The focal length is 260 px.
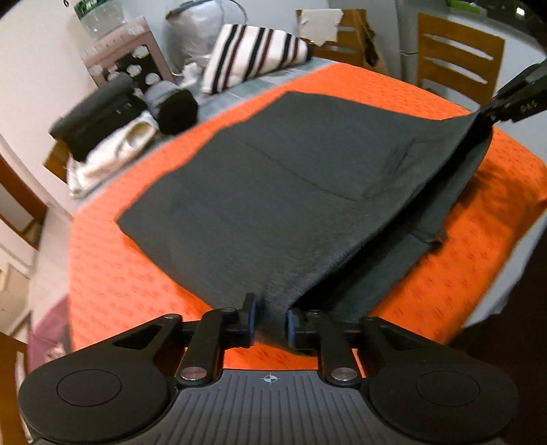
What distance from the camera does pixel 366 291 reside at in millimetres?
183

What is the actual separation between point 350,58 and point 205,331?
1.301 meters

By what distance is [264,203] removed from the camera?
0.981 ft

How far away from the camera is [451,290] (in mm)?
201

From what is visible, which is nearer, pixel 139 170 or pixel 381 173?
pixel 381 173

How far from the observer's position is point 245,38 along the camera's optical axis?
1.841ft

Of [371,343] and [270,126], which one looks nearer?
[371,343]

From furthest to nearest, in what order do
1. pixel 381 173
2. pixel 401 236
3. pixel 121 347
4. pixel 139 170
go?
pixel 139 170 > pixel 381 173 > pixel 401 236 > pixel 121 347

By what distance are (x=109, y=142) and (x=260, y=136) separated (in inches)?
15.69

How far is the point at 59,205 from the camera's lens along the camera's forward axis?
1.046 meters

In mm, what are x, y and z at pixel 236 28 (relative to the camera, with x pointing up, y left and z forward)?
(609, 97, 555)

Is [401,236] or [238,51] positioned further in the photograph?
[238,51]

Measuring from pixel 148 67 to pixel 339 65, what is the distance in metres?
0.682

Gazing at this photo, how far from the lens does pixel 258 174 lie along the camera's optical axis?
0.331 m

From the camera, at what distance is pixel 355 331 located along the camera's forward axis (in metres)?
0.091

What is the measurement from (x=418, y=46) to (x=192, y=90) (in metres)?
0.981

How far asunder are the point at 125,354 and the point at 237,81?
725 millimetres

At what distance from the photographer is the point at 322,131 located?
34.7cm

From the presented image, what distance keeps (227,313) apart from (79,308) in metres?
0.355

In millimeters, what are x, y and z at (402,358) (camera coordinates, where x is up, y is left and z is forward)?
(-36, -40, 64)

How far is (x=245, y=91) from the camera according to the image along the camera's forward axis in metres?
0.579

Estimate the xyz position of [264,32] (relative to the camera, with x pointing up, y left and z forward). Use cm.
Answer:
(58.8, 1.7, 55.8)

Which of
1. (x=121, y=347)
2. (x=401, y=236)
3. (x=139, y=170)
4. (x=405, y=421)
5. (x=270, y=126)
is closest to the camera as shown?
(x=405, y=421)
